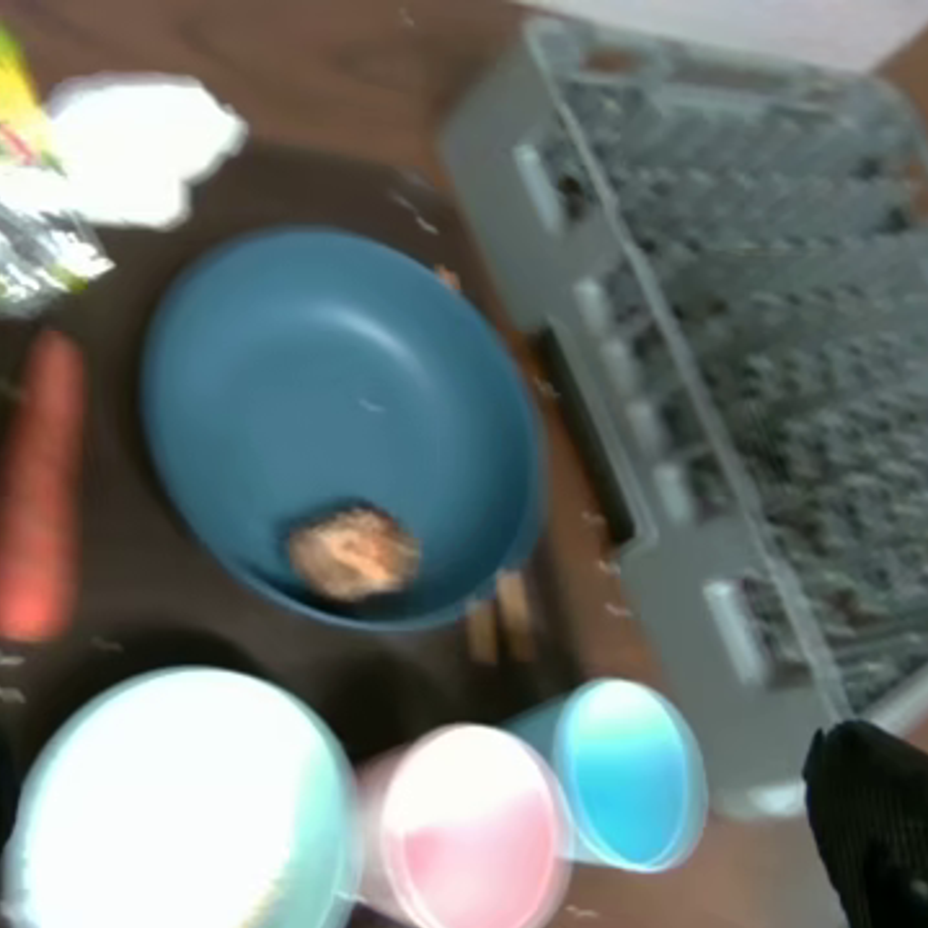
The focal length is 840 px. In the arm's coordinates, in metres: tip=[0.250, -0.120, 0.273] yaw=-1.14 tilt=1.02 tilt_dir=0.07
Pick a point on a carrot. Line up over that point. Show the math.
Carrot: pixel (27, 585)
Where the gripper would land: (53, 837)
Offset right in the image ≈ -0.026 m
Offset up in the image ≈ 0.087 m
Image right, in the arm's axes = (cos(yaw), sin(yaw)) = (cos(-1.14), sin(-1.14)) = (0.418, -0.909)
Image up, in the arm's axes = (-sin(yaw), cos(yaw)) = (0.909, 0.418)
Move = offset right × image right + offset up × image up = -0.026 × (0.418, -0.909) + 0.087 × (0.909, 0.418) = (0.068, 0.060) m
Goal = tip + move = (0.250, -0.120) + (0.068, 0.060) = (0.318, -0.060) m
Distance to move = √(0.068² + 0.060²) = 0.091 m
Already lined up (within 0.02 m)? 0.091 ≥ 0.02, so no
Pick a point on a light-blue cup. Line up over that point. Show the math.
Light-blue cup: pixel (611, 735)
Where the gripper would land: (53, 837)
Offset right in the image ≈ 0.227 m
Offset up in the image ≈ 0.050 m
Image right, in the arm's axes = (cos(yaw), sin(yaw)) = (cos(-1.14), sin(-1.14)) = (0.418, -0.909)
Image up, in the arm's axes = (-sin(yaw), cos(yaw)) = (0.909, 0.418)
Move = offset right × image right + offset up × image up = 0.227 × (0.418, -0.909) + 0.050 × (0.909, 0.418) = (0.140, -0.185) m
Goal = tip + move = (0.250, -0.120) + (0.140, -0.185) = (0.390, -0.305) m
Distance to move = √(0.140² + (-0.185)²) = 0.232 m
Already lined up (within 0.02 m)? 0.232 ≥ 0.02, so no
